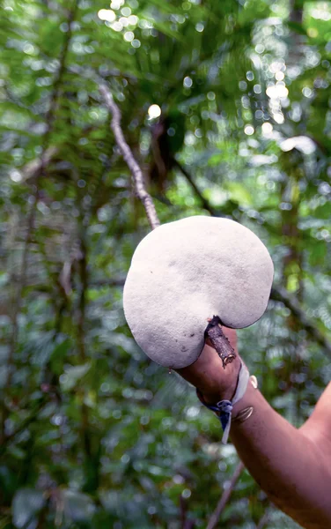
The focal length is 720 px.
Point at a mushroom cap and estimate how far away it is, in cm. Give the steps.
Pixel: (194, 285)
Opposite edges: (134, 336), (255, 235)
Size in pixels = √((255 - 134)² + (336 - 235)²) = 158 px
Real size ≈ 16.3 cm
Distance = focal length × real size / size in pixels = 720 × 16.3 / 158 = 74.3 cm
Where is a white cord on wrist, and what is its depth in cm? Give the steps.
Pixel: (230, 404)
Opposite edges: (222, 442), (247, 369)
Size in pixels = √((247 - 222)² + (442 - 369)²) = 77 px
Real size ≈ 9.1 cm
Distance = focal length × real size / size in pixels = 720 × 9.1 / 77 = 85.1 cm
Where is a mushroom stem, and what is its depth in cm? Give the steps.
Pixel: (219, 340)
Opposite edges: (209, 318), (229, 362)
Size in pixels = √((229 - 209)² + (362 - 318)²) = 48 px
Real size ≈ 4.7 cm
Distance = focal length × real size / size in pixels = 720 × 4.7 / 48 = 70.5 cm
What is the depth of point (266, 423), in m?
0.979
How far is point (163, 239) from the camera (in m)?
0.753
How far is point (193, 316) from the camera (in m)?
0.727
